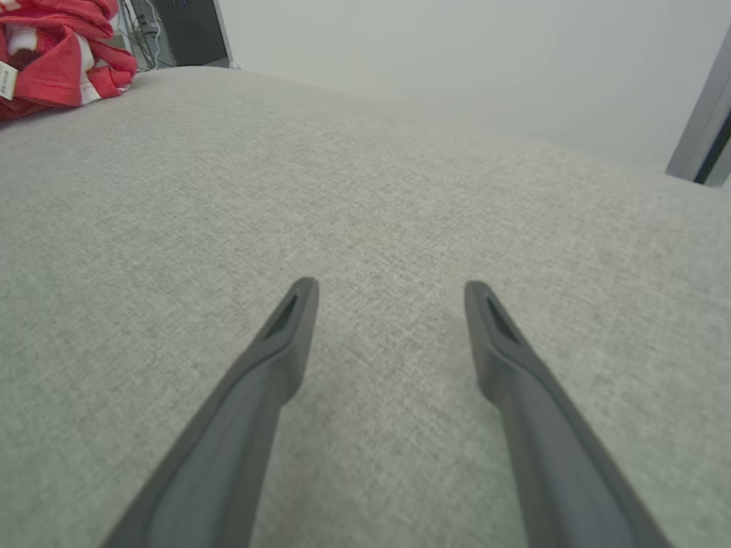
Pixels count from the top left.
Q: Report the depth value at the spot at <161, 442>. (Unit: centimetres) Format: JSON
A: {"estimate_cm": 9.9}
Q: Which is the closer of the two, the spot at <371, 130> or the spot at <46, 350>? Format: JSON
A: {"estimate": "spot at <46, 350>"}
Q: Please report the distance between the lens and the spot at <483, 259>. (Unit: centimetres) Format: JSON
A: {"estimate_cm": 14.4}
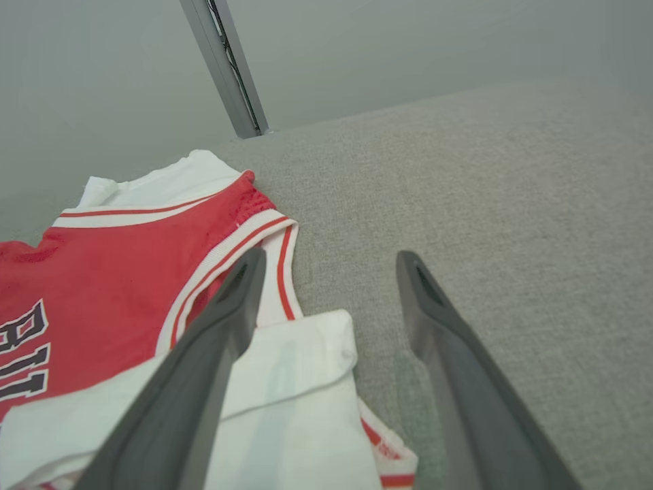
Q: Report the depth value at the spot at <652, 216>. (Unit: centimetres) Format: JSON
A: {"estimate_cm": 16.7}
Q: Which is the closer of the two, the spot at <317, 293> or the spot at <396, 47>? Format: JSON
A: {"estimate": "spot at <317, 293>"}
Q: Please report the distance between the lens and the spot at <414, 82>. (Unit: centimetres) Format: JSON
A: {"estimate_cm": 57.5}
